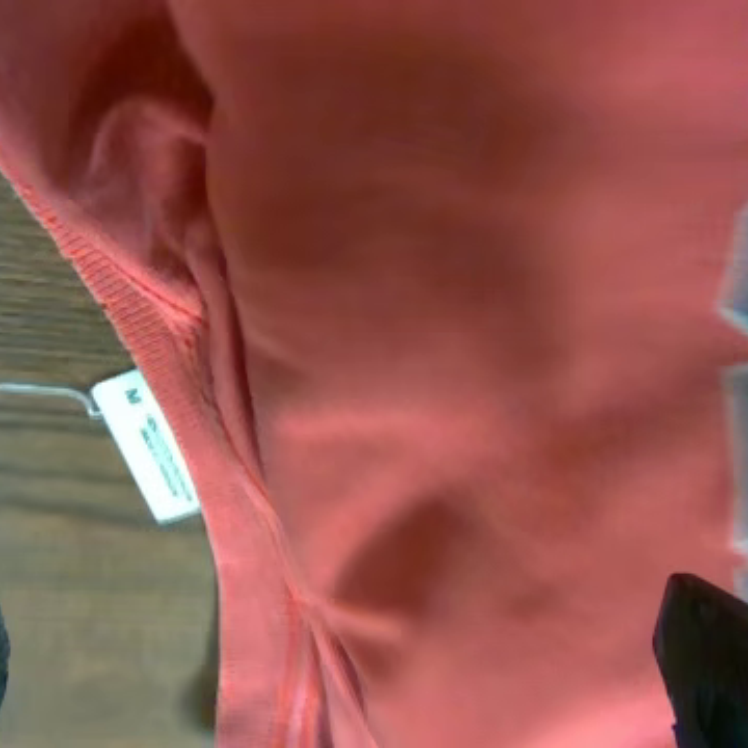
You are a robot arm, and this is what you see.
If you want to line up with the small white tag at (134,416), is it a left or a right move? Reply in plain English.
To reach the small white tag at (134,416), the hand has to go left.
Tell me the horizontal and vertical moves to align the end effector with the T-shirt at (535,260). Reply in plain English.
In the wrist camera view, aligning the jaws with the T-shirt at (535,260) takes a move of 1.3 inches to the right and 1.6 inches up.
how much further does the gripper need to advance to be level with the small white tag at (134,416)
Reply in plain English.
Along the gripper's pointing direction, the small white tag at (134,416) lies ahead of the fingertips by 1.6 inches.
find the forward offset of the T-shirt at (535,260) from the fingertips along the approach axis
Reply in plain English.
Along where the gripper points, the separation between its tips and the T-shirt at (535,260) is 1.6 inches.
